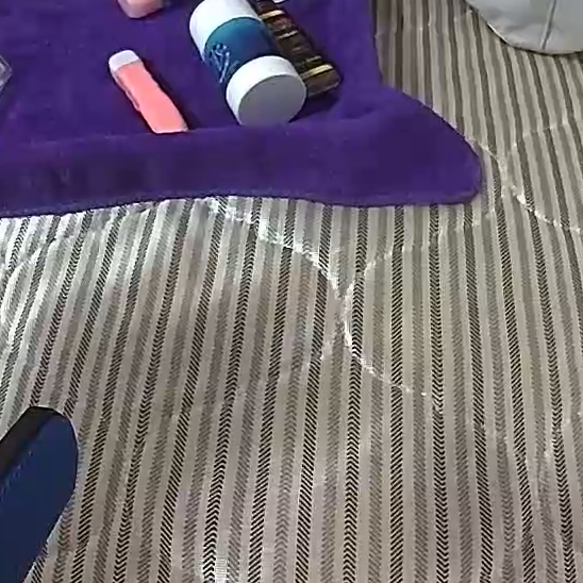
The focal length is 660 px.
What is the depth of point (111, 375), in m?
0.24
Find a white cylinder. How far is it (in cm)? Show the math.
Location: (264, 85)
Edge pixels: (216, 77), (272, 44)
Apparent size = sqrt((272 - 216)^2 + (77 - 44)^2) = 65 px
Real size: about 3.1 cm
Distance from the camera = focal length * real size / apparent size = 660 * 3.1 / 65 = 31.5 cm
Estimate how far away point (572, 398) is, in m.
0.25
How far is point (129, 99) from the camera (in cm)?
32.4
